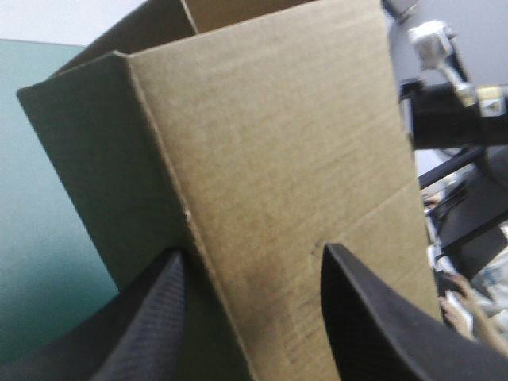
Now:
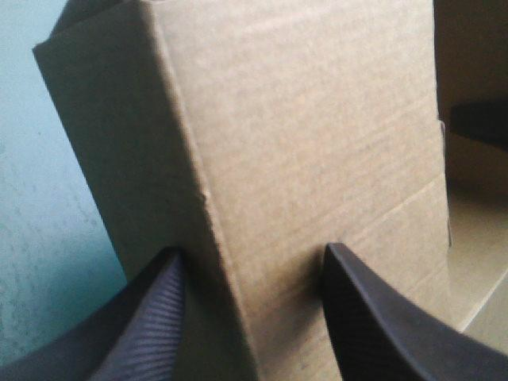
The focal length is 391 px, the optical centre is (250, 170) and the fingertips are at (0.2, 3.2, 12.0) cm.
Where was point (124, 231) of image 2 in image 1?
[115, 251]
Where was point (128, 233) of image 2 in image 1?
[119, 253]
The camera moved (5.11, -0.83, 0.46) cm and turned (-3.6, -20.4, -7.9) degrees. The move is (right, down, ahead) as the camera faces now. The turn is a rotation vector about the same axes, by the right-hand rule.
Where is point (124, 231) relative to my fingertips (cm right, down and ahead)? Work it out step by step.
Match in image 1: (115, 251)
Lens distortion: small
Without the rotation = (115, 251) rotated by (3.6, 20.4, 7.9) degrees = (252, 213)
Disparity in x = 252 - 124 = 128 px
Pixels from centre = 252 - 250 = 2 px
Depth = (focal length × move right - pixels from centre × move ahead) / disparity = (391 × 5.11 - 2 × 0.46) / 128 = (1998.01 - 0.92) / 128 = 1997.09 / 128 = 15.6 cm
Right of the camera = (x - centre x) × depth / focal length = (124 - 250) × 15.6 / 391 = -5.0 cm
Down from the camera = (y - centre y) × depth / focal length = (231 - 170) × 15.6 / 391 = 2.4 cm
From the fingertips = (right, down, depth) - fingertips = (-5.0, 2.4, 15.6) - (0.2, 3.2, 12.0) = (-5.2, -0.8, 3.6) cm
Is that point where the fingertips would close? no
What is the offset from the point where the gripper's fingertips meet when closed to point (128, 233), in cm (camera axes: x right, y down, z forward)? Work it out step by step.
Match in image 1: (119, 253)
Lens distortion: small
Without the rotation = (119, 253) rotated by (3.6, 20.4, 7.9) degrees = (255, 215)
Disparity in x = 255 - 128 = 127 px
Pixels from centre = 255 - 250 = 5 px
Depth = (focal length × move right - pixels from centre × move ahead) / disparity = (391 × 5.11 - 5 × 0.46) / 127 = (1998.01 - 2.3) / 127 = 1995.71 / 127 = 15.7 cm
Right of the camera = (x - centre x) × depth / focal length = (128 - 250) × 15.7 / 391 = -4.9 cm
Down from the camera = (y - centre y) × depth / focal length = (233 - 170) × 15.7 / 391 = 2.5 cm
From the fingertips = (right, down, depth) - fingertips = (-4.9, 2.5, 15.7) - (0.2, 3.2, 12.0) = (-5.1, -0.7, 3.7) cm
Is that point where the fingertips would close? no
